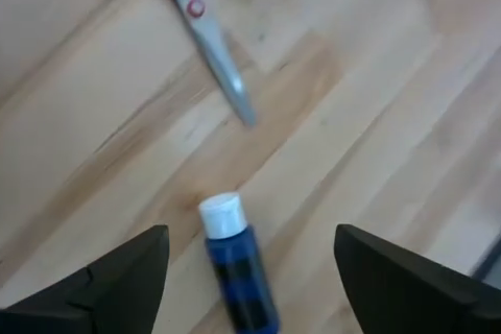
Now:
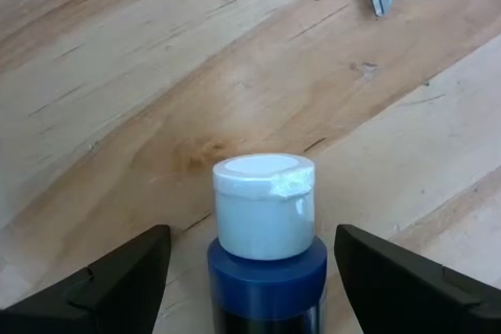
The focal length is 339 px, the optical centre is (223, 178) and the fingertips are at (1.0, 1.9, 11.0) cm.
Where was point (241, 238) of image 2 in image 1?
[217, 231]
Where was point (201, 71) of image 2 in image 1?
[181, 168]
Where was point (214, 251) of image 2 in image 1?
[206, 242]
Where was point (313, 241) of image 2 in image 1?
[247, 225]
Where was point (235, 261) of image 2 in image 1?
[216, 242]
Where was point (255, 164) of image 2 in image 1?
[215, 200]
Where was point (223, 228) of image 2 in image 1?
[209, 230]
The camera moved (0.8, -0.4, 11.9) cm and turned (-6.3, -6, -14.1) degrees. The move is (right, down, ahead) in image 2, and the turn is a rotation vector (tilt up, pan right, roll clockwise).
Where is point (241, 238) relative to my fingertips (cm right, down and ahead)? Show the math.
In image 1: (217, 231)
Lens distortion: small
Without the rotation = (217, 231) rotated by (6.3, 6, 14.1) degrees = (244, 195)
Shift in y = 195 - 238 = -43 px
Pixels from centre = 195 - 178 = 17 px
Depth = (focal length * move down - pixels from centre * move ahead) / shift = (339 * (-0.4) - 17 * 11.9) / (-43) = (-135.6 - 202.3) / (-43) = -337.9 / (-43) = 7.9 cm
Right of the camera = (x - centre x) * depth / focal length = (241 - 223) * 7.9 / 339 = 0.4 cm
Down from the camera = (y - centre y) * depth / focal length = (238 - 178) * 7.9 / 339 = 1.4 cm
From the fingertips = (right, down, depth) - fingertips = (0.4, 1.4, 7.9) - (1.0, 1.9, 11.0) = (-0.6, -0.5, -3.1) cm
Would closing now pinch that exact spot? maybe
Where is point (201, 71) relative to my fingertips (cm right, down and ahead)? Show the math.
In image 1: (181, 168)
Lens distortion: small
Without the rotation = (181, 168) rotated by (6.3, 6, 14.1) degrees = (224, 125)
Shift in y = 125 - 71 = 54 px
Pixels from centre = 125 - 178 = -53 px
Depth = (focal length * move down - pixels from centre * move ahead) / shift = (339 * (-0.4) - (-53) * 11.9) / 54 = (-135.6 - (-630.7)) / 54 = 495.1 / 54 = 9.2 cm
Right of the camera = (x - centre x) * depth / focal length = (201 - 223) * 9.2 / 339 = -0.6 cm
Down from the camera = (y - centre y) * depth / focal length = (71 - 178) * 9.2 / 339 = -2.9 cm
From the fingertips = (right, down, depth) - fingertips = (-0.6, -2.9, 9.2) - (1.0, 1.9, 11.0) = (-1.6, -4.8, -1.8) cm
Would closing now pinch that exact spot? no
